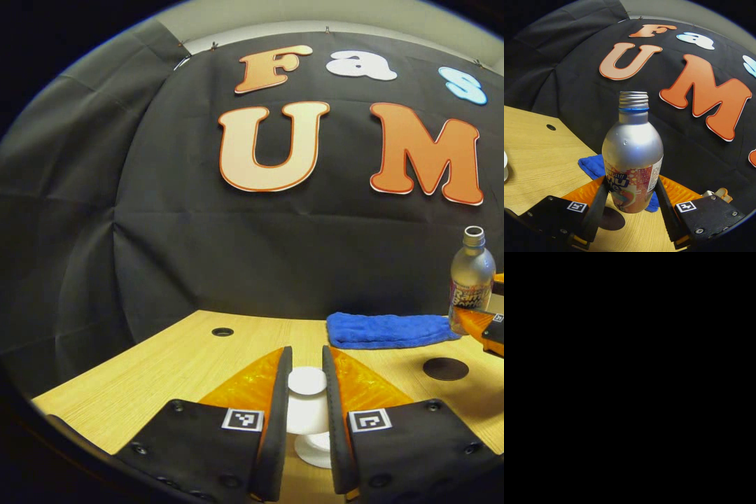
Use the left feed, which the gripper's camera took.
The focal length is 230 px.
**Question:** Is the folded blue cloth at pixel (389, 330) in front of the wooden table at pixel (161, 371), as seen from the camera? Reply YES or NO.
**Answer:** NO.

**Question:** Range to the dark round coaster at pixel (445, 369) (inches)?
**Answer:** It's roughly 9.5 in from the lens.

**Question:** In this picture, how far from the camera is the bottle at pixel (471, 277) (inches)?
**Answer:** The camera is 6.7 in from the bottle at pixel (471, 277).

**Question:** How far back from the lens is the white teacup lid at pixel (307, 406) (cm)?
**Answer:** Maybe 7.9 cm.

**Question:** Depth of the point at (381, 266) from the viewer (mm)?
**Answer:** Depth: 528 mm.

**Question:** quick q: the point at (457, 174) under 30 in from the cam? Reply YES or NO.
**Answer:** YES.

